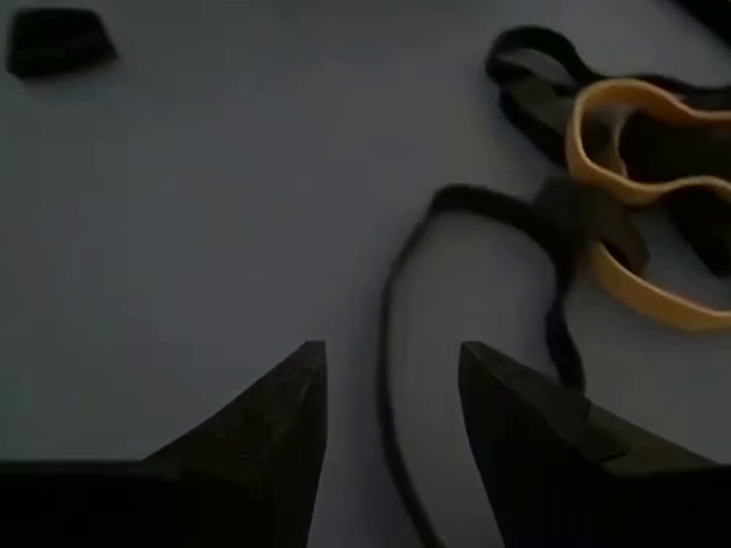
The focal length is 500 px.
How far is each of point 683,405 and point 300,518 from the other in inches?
6.15

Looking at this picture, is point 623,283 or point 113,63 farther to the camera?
point 113,63

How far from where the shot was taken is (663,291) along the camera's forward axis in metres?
0.18

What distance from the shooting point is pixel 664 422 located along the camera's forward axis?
0.561ft

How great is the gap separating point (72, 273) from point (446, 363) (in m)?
0.14

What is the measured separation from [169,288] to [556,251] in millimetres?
153

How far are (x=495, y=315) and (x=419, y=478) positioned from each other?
6.8cm

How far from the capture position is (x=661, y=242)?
0.21 metres

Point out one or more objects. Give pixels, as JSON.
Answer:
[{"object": "long black band", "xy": [564, 247]}]

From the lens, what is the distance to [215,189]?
0.697 feet

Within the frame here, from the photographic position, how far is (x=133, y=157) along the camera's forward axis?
21.9 centimetres

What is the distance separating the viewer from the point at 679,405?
17.5cm

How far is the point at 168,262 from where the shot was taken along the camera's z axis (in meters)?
0.19

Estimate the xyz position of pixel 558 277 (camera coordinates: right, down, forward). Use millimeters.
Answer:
(77, 2, 200)

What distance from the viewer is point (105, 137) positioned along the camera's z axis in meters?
0.23

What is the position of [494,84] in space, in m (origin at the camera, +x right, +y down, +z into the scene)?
(0.070, -0.103, 0.272)

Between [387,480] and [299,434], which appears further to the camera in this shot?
[387,480]

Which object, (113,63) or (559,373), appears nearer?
(559,373)
